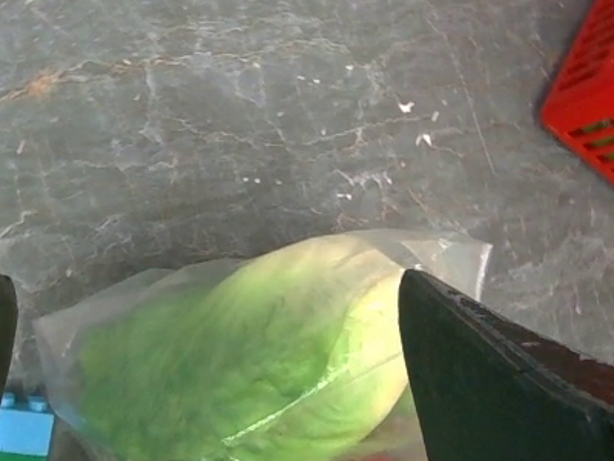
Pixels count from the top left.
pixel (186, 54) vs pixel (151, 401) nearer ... pixel (151, 401)
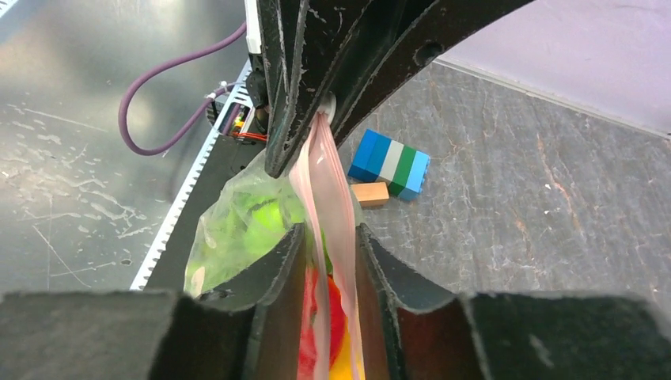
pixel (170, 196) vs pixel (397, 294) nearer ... pixel (397, 294)
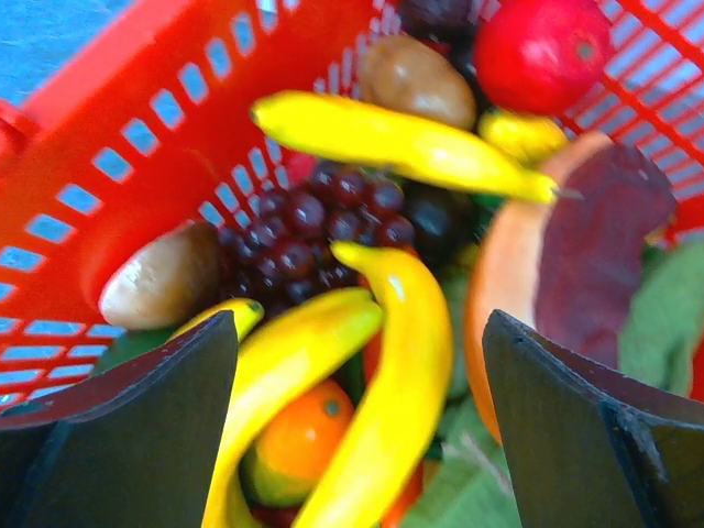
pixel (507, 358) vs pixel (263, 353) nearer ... pixel (507, 358)
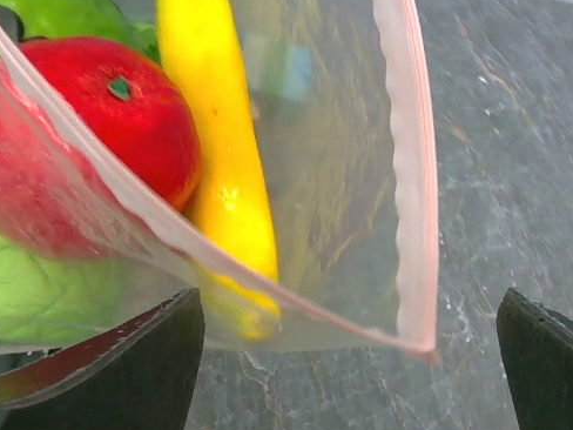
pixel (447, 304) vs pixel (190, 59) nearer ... pixel (190, 59)
